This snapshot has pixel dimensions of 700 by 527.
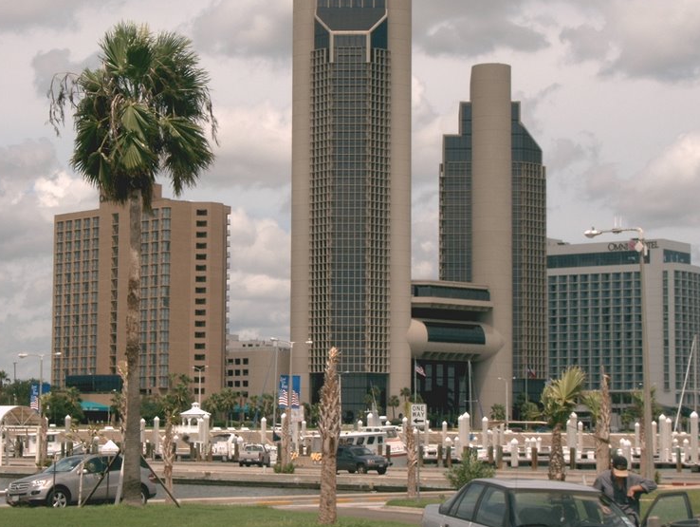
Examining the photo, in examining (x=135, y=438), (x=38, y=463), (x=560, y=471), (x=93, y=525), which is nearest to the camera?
(x=93, y=525)

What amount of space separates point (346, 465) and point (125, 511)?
39293 millimetres

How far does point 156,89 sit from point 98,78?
1362 mm

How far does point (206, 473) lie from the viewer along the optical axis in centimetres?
5931

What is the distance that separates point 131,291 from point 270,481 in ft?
77.5

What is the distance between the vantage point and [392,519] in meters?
30.0

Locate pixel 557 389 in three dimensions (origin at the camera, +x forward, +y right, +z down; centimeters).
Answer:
(4111, 660, 401)

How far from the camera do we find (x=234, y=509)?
1095 inches

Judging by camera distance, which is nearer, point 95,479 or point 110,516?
point 110,516

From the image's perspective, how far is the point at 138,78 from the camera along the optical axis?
29276mm

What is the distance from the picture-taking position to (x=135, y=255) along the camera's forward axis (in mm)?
28862

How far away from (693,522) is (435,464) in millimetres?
67424

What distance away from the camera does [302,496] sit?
43.3 m

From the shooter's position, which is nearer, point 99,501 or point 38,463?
point 99,501

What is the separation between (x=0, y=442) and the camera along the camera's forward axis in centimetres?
7957

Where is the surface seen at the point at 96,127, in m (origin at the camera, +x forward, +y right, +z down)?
(29.11, -5.79, -3.09)

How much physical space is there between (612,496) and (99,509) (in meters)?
12.8

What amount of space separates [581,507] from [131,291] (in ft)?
52.6

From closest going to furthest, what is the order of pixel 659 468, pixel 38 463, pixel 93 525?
pixel 93 525
pixel 38 463
pixel 659 468

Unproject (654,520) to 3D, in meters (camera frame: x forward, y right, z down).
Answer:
(12.09, 2.84, 2.40)

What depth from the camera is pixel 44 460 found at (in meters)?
67.0

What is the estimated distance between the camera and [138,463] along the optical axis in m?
28.6
